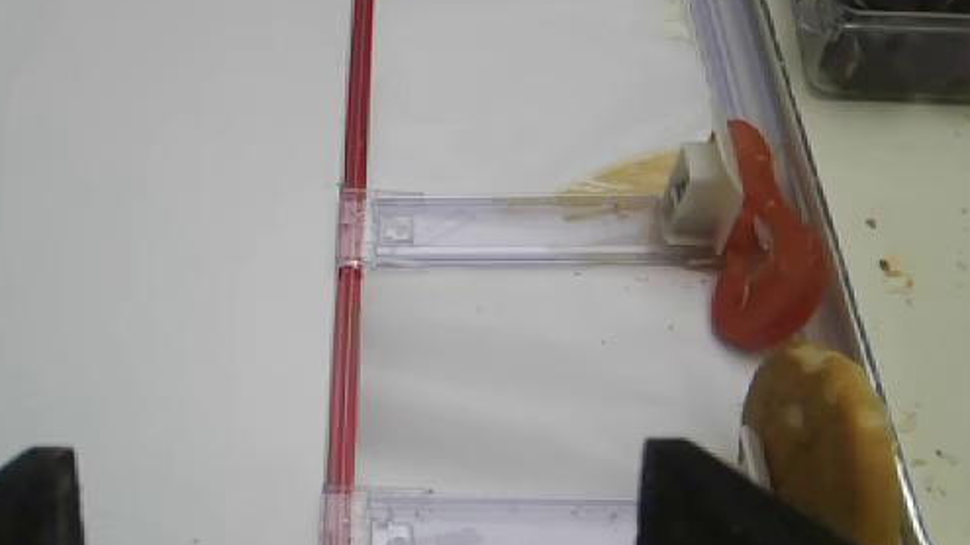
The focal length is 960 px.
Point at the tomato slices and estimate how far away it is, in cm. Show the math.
Position in the image: (763, 255)
Opposite edges: (730, 235), (819, 244)
Apparent size = √((819 − 730)² + (244 − 235)²) = 89 px
Real size ≈ 3.2 cm
Distance = focal length × real size ÷ apparent size = 960 × 3.2 ÷ 89 = 34.5 cm
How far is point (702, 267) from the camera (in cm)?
38.9
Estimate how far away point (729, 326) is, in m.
0.370
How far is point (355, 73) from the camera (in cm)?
46.3
